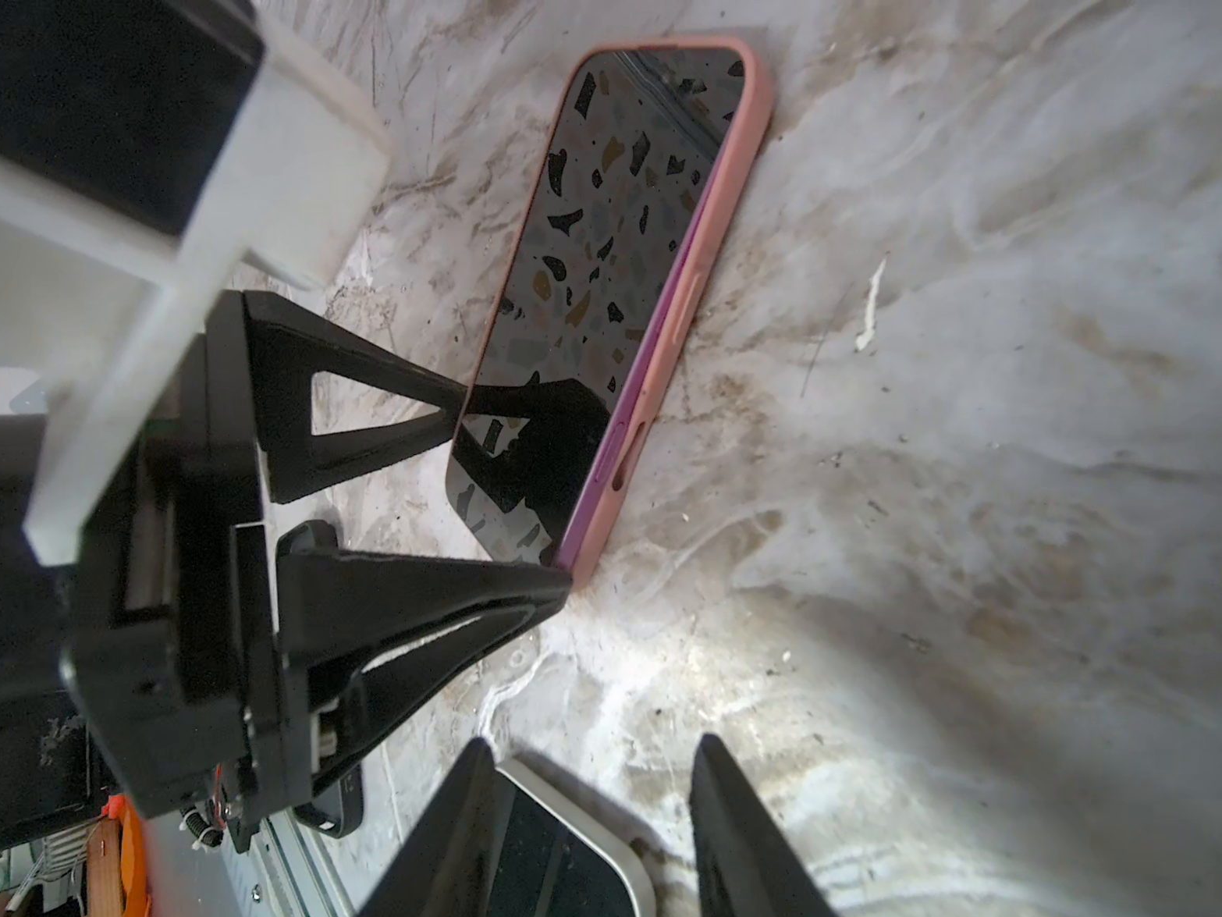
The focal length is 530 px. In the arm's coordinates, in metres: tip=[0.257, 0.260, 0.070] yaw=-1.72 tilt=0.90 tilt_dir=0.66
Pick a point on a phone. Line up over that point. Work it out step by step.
Phone: at (663, 111)
Spot straight below the gripper: (731, 692)
Error right in the picture ≈ -0.008 m
Error up in the picture ≈ 0.144 m
Picture right, in the arm's axes = (cos(yaw), sin(yaw)) = (cos(-1.72), sin(-1.72)) = (-0.149, -0.989)
Picture up, in the arm's axes = (-sin(yaw), cos(yaw)) = (0.989, -0.149)
Move = error right * picture right + error up * picture up = -0.008 * (-0.149, -0.989) + 0.144 * (0.989, -0.149) = (0.144, -0.014) m
Goal = tip + move = (0.257, 0.260) + (0.144, -0.014) = (0.401, 0.246) m
Distance to move = sqrt(0.144^2 + (-0.014)^2) = 0.145 m
Lined up before the move (within 0.02 m)? 0.145 >= 0.02, so no
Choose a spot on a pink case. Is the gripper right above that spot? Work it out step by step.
Pink case: at (591, 524)
Spot straight below the gripper: (731, 692)
Error right in the picture ≈ -0.038 m
Error up in the picture ≈ 0.040 m
Picture right, in the arm's axes = (cos(yaw), sin(yaw)) = (cos(-1.72), sin(-1.72)) = (-0.149, -0.989)
Picture up, in the arm's axes = (-sin(yaw), cos(yaw)) = (0.989, -0.149)
Move = error right * picture right + error up * picture up = -0.038 * (-0.149, -0.989) + 0.040 * (0.989, -0.149) = (0.045, 0.032) m
Goal = tip + move = (0.257, 0.260) + (0.045, 0.032) = (0.302, 0.292) m
Distance to move = sqrt(0.045^2 + 0.032^2) = 0.055 m
Lined up (within 0.02 m)? 0.055 >= 0.02, so no
